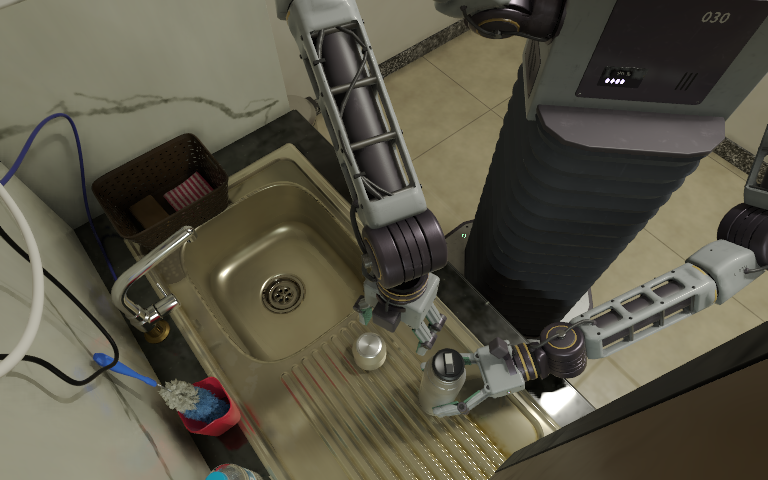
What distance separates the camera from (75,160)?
1.002 m

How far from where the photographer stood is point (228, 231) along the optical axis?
1209 mm

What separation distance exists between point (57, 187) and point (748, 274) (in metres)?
1.342

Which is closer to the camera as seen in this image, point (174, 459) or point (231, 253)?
point (174, 459)

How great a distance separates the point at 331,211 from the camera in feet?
3.772

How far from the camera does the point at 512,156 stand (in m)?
1.055

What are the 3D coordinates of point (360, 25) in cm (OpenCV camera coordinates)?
(-2.4, -21.6, 47.9)

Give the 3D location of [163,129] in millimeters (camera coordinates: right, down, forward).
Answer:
(-506, -253, 1090)

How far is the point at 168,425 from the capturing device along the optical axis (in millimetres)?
799

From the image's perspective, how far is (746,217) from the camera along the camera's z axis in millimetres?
815

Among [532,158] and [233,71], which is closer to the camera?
[532,158]

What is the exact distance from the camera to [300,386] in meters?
0.939

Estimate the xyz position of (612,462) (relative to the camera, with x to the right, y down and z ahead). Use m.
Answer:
(0.056, 0.055, 0.117)

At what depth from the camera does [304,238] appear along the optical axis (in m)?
1.319

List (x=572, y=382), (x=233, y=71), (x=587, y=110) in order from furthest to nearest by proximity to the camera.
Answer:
(x=572, y=382) > (x=233, y=71) > (x=587, y=110)

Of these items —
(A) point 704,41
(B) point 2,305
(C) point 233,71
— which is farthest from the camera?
(C) point 233,71

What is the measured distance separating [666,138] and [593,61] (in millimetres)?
188

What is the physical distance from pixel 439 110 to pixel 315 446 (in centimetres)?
197.0

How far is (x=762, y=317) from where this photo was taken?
1.906 metres

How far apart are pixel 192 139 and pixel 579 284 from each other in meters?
1.031

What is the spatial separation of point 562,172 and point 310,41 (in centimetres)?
56.9

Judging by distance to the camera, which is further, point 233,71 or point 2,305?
point 233,71

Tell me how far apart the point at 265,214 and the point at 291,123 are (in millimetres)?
259
